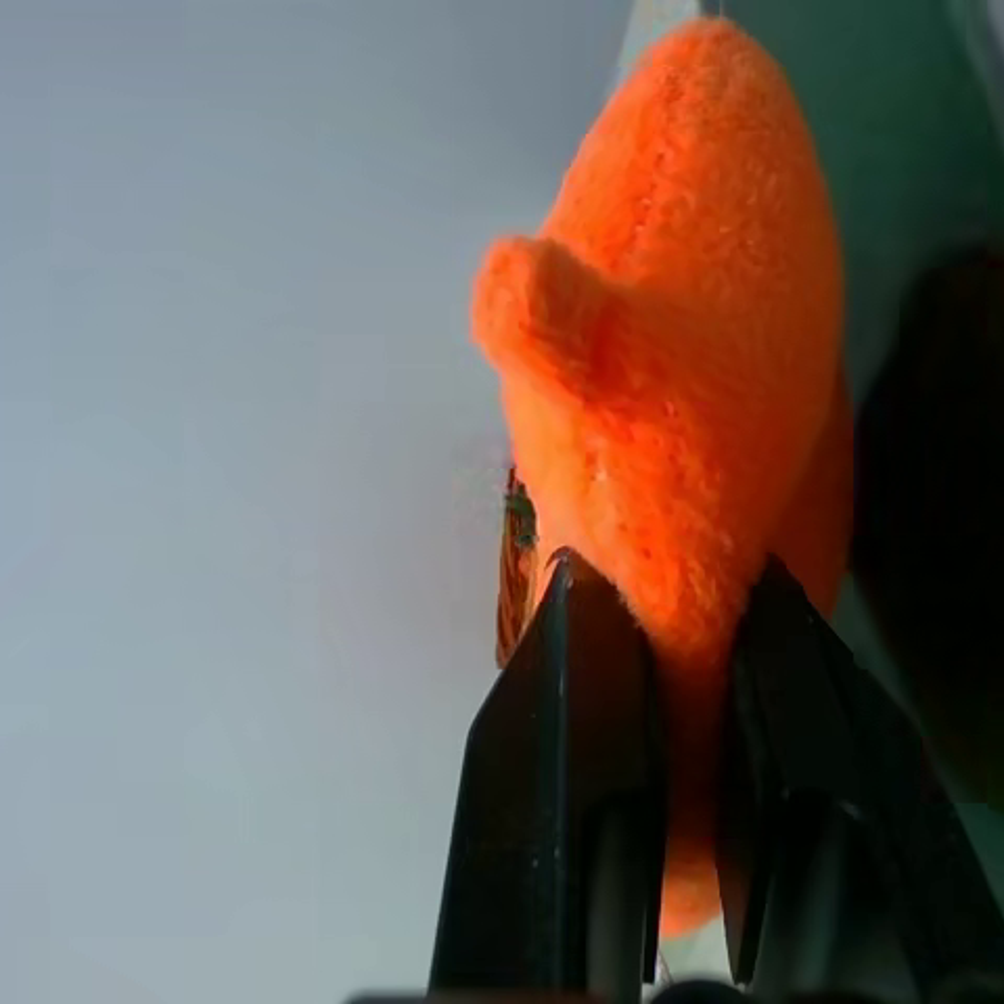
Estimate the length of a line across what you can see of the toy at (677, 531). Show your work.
Physical size ≈ 10.0 cm
Endpoints: (636, 69), (712, 915)
Size in pixels = √((712 - 636)² + (915 - 69)²) = 849 px
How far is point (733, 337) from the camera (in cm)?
7.8
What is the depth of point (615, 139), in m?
0.098
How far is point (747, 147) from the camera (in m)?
0.091
